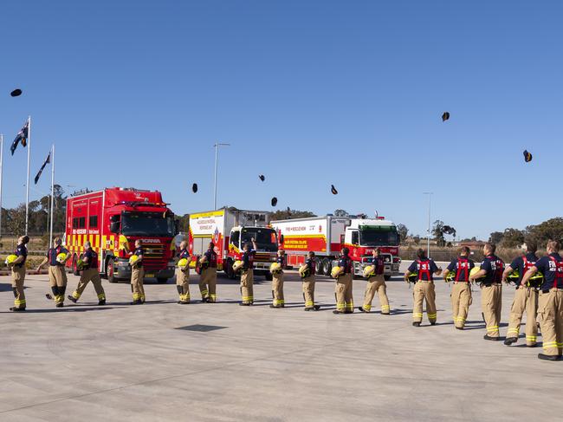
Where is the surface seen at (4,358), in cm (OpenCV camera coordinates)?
(-432, 230, 912)

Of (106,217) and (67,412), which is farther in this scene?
(106,217)

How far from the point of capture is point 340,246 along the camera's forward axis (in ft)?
105

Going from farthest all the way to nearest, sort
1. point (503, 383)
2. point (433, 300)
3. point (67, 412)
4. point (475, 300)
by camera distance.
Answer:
1. point (475, 300)
2. point (433, 300)
3. point (503, 383)
4. point (67, 412)

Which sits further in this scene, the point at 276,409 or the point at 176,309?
the point at 176,309

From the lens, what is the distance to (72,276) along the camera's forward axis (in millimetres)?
27922

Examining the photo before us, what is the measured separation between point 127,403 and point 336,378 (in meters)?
2.92

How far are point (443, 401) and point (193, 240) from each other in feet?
88.7

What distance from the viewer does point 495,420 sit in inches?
244

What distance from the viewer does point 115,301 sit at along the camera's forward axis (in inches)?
697

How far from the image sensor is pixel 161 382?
7.74 meters

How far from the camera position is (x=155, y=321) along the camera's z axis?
45.4 feet

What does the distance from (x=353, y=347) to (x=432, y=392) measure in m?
3.34

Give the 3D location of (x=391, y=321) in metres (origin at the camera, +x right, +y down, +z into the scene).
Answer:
(2.71, 2.72, 14.37)

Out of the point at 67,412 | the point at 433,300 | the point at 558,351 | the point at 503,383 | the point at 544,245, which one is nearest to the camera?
the point at 67,412

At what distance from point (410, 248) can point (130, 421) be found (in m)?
72.1

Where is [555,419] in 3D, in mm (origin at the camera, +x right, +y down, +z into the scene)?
(2935, 2235, 6266)

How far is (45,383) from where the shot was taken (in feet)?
24.9

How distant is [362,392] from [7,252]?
187 ft

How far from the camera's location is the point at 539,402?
6977 mm

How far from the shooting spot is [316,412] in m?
6.45

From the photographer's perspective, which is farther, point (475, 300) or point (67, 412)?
point (475, 300)

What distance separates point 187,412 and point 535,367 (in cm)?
574
